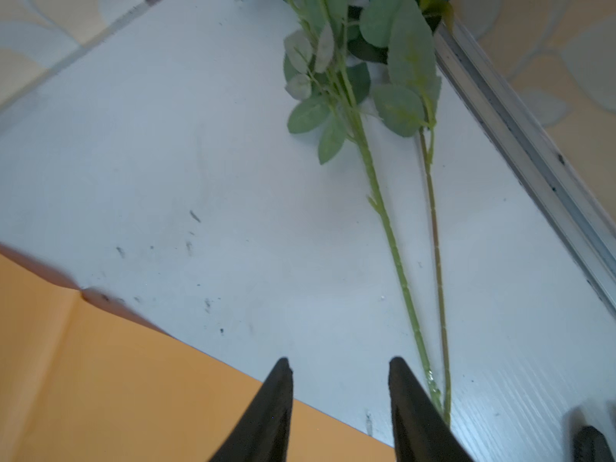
Which is closer to the camera if you compare point x=143, y=240 and point x=529, y=424? Answer: Point x=529, y=424.
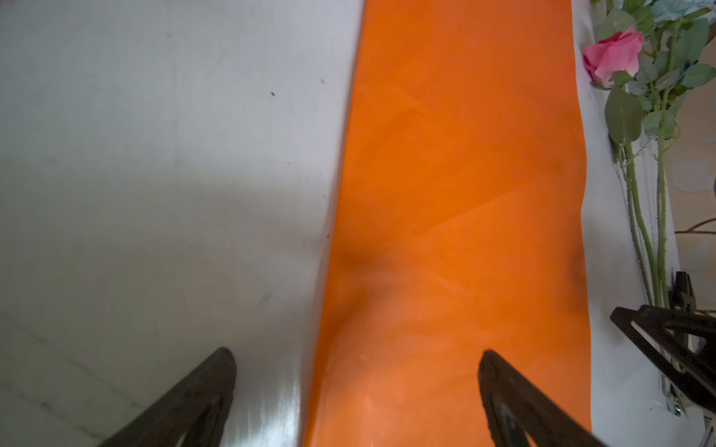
Which is closer to the camera if you compare point x=490, y=359 and point x=602, y=82? Answer: Point x=490, y=359.
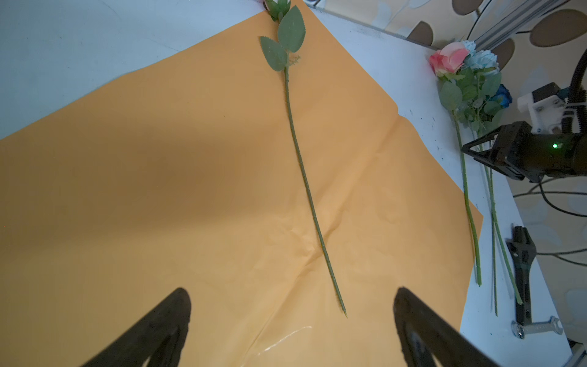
Which is closer to the camera if you compare point x=353, y=98 and point x=493, y=114? Answer: Point x=353, y=98.
